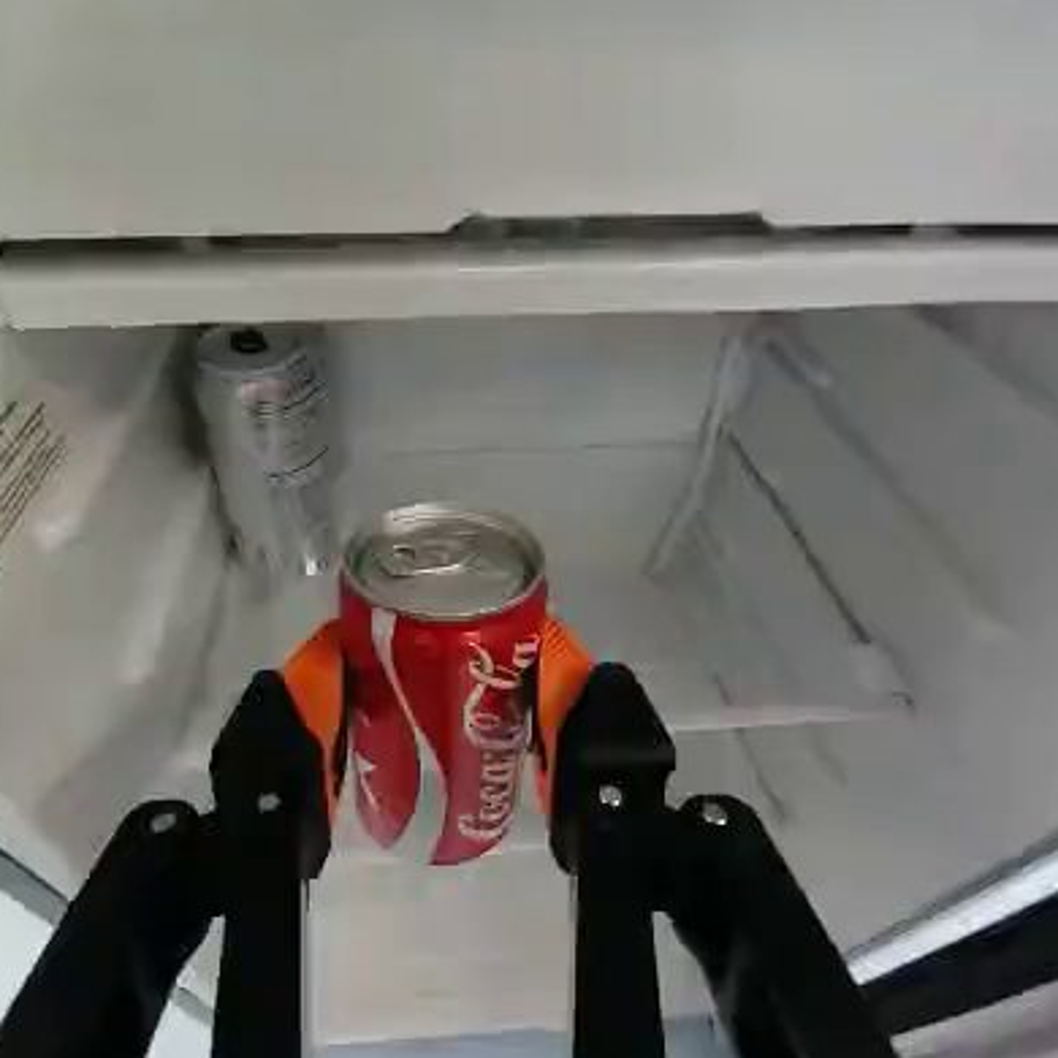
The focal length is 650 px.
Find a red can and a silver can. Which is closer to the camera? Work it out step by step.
Red can: at (443, 611), depth: about 16.3 cm
Silver can: at (261, 373), depth: about 31.4 cm
Compare the depths: 16.3 < 31.4
Closer to the camera: red can
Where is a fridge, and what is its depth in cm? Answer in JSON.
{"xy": [557, 199], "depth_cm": 16.0}
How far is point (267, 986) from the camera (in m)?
0.094
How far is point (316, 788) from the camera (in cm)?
13.4
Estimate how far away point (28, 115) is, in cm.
13.4
